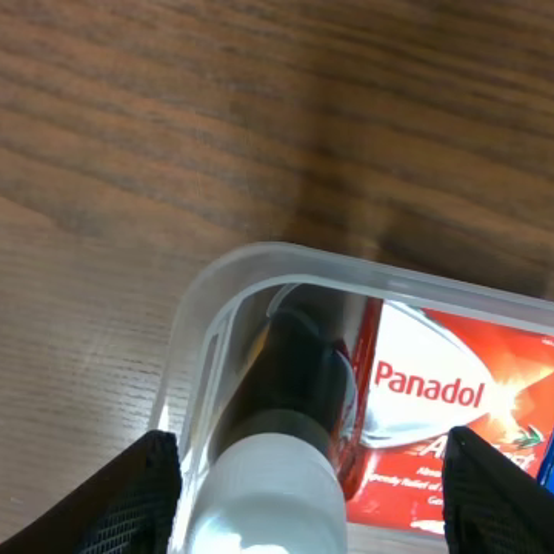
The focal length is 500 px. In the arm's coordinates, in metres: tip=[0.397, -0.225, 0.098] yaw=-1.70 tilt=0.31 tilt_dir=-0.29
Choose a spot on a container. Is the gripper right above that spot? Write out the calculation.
Container: at (234, 290)
Going straight down, the gripper lands at: (281, 324)
Gap right in the image: about -0.018 m
Gap up in the image: about 0.014 m
Image right, in the arm's axes = (cos(yaw), sin(yaw)) = (cos(-1.70), sin(-1.70)) = (-0.129, -0.992)
Image up, in the arm's axes = (-sin(yaw), cos(yaw)) = (0.992, -0.129)
Move = gap right * image right + gap up * image up = -0.018 * (-0.129, -0.992) + 0.014 * (0.992, -0.129) = (0.016, 0.016) m
Goal = tip + move = (0.397, -0.225) + (0.016, 0.016) = (0.413, -0.209) m
Length of the move = sqrt(0.016^2 + 0.016^2) = 0.023 m
Lined up (within 0.02 m)? 0.023 >= 0.02, so no
